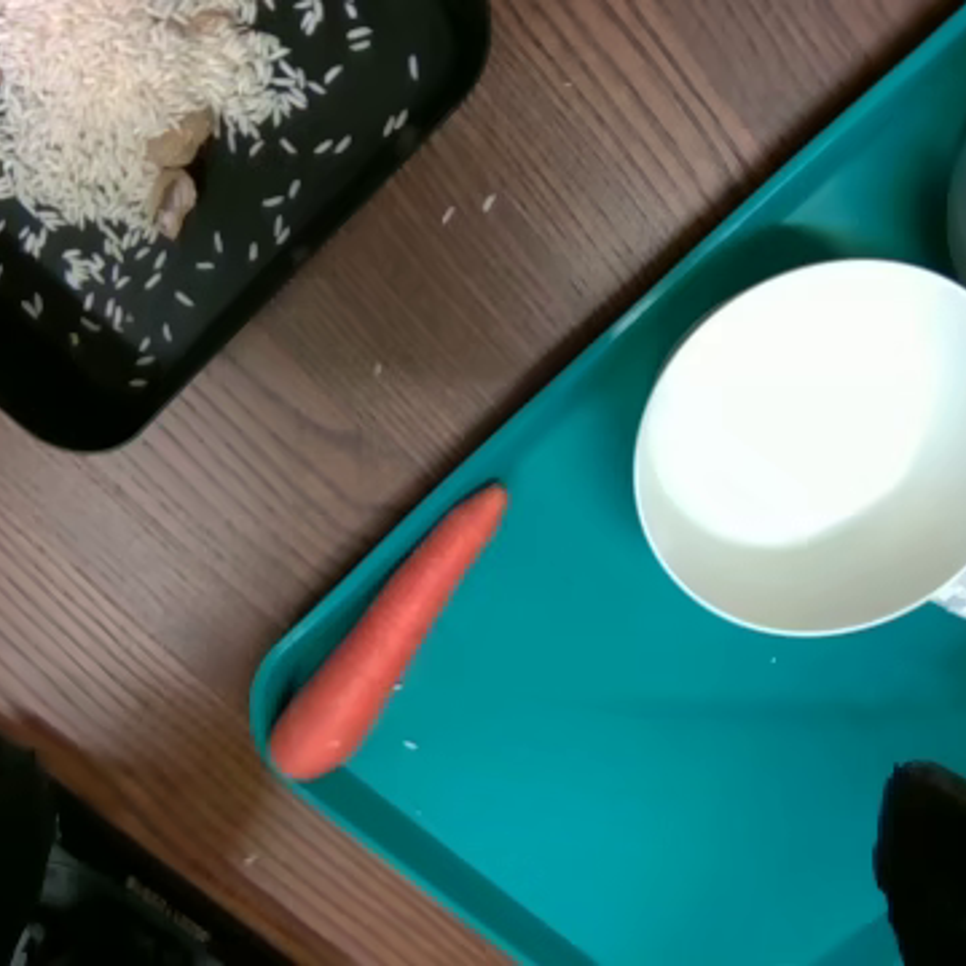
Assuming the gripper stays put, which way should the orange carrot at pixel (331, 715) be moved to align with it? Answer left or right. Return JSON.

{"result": "right"}

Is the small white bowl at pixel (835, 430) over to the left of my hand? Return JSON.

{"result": false}

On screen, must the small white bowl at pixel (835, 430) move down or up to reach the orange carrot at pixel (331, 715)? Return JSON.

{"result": "down"}

